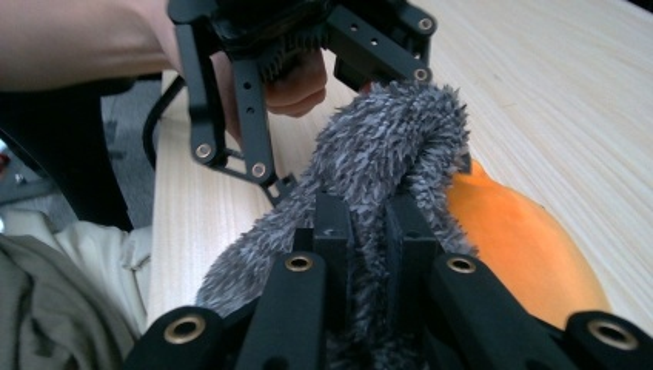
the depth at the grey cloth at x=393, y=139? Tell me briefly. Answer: The grey cloth at x=393, y=139 sits 3.5 inches from the camera.
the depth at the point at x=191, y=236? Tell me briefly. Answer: The point at x=191, y=236 sits 9.4 inches from the camera.
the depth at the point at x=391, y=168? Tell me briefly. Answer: The point at x=391, y=168 sits 3.4 inches from the camera.
